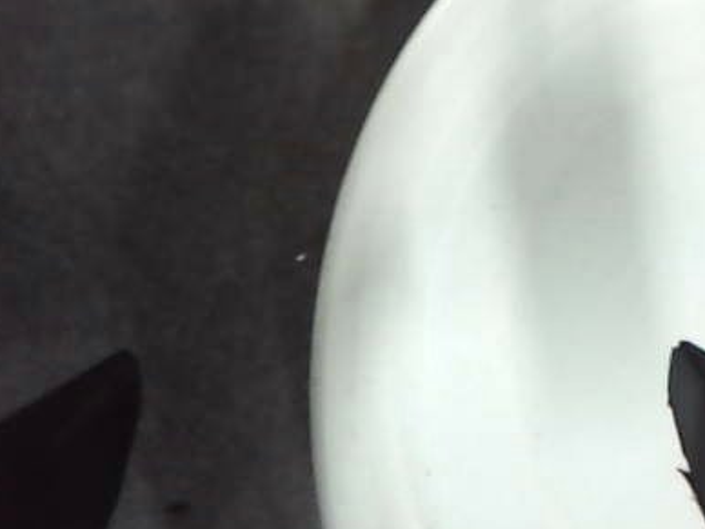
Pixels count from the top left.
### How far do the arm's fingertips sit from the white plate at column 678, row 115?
around 8.4 centimetres

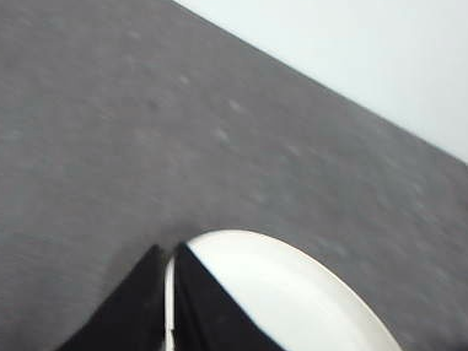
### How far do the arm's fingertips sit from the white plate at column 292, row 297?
around 31.0 centimetres

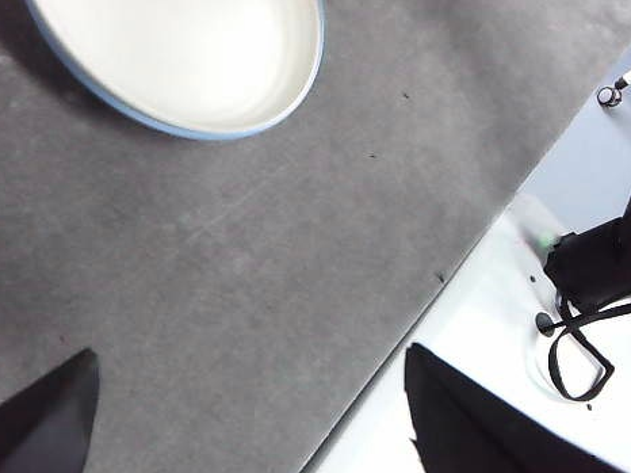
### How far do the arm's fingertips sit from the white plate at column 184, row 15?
around 33.7 centimetres

